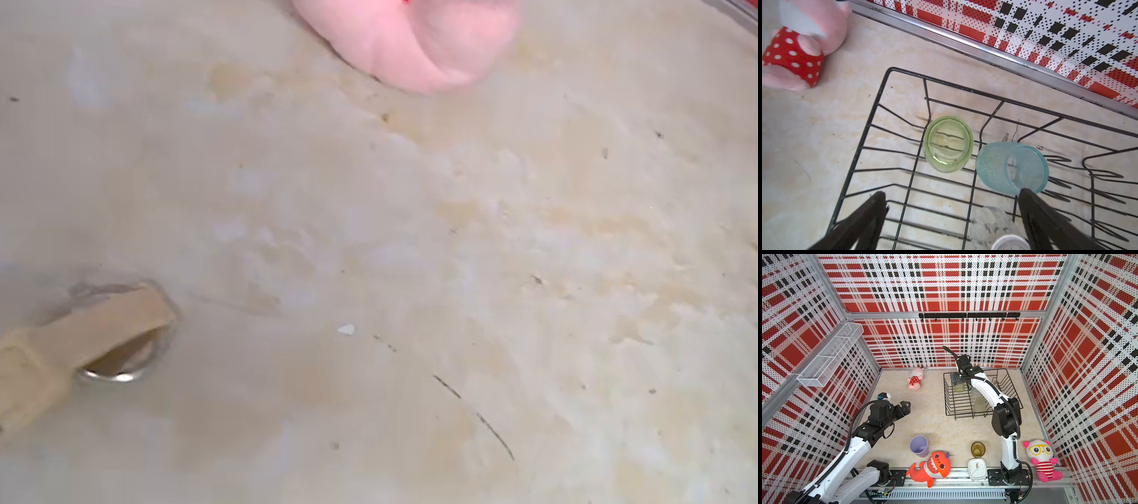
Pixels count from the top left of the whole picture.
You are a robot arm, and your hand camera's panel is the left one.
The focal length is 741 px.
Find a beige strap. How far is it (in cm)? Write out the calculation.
Location: (42, 370)
Endpoints: (29, 327), (62, 402)
Apparent size = √((62 − 29)² + (402 − 327)²) = 82 px
True size ≈ 2.3 cm
Depth = focal length × true size / apparent size = 741 × 2.3 / 82 = 20.8 cm
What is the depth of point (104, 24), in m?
0.294
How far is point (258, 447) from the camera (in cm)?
26.6
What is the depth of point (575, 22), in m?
0.433
